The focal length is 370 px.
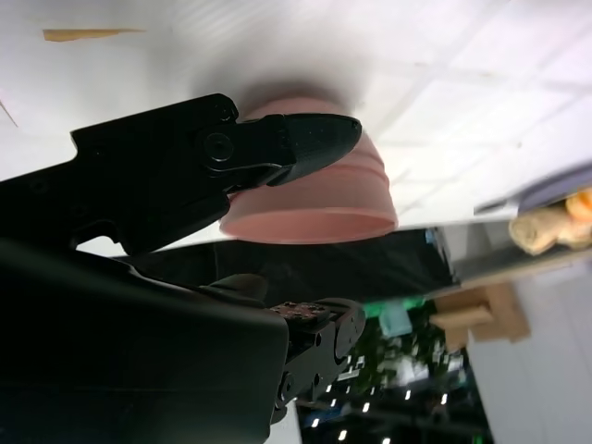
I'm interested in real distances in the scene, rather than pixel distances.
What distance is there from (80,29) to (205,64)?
0.062 m

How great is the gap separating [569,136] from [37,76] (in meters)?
0.504

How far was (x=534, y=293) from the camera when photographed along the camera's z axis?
6.556 ft

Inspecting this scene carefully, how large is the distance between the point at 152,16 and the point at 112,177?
0.136 metres

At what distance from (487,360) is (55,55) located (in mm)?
2601

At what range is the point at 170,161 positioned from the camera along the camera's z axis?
0.273 ft

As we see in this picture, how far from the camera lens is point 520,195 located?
2.084ft

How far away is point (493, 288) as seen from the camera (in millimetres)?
2074

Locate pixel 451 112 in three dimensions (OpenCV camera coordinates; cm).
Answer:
(13.3, -9.7, 31.4)

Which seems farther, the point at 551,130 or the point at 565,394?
the point at 565,394

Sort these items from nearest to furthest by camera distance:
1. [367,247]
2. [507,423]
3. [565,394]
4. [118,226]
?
[118,226] → [367,247] → [565,394] → [507,423]

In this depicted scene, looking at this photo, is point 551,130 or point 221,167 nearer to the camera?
point 221,167

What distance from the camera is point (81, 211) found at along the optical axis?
0.234 ft

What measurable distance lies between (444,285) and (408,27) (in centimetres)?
96.6

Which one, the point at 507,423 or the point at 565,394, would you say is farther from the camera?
the point at 507,423

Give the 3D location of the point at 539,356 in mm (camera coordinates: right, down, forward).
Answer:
(1309, 716, 1957)

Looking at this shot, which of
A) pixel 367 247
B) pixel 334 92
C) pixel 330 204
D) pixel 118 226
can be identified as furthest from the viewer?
pixel 367 247

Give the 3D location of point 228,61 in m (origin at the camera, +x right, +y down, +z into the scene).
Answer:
(-0.040, -0.094, 0.209)

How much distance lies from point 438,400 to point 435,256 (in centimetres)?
379.7

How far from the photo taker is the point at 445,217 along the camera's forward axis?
68.6cm

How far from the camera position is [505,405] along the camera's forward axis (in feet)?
6.978

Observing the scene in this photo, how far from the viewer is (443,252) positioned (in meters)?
1.106

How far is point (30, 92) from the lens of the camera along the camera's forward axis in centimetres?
20.3
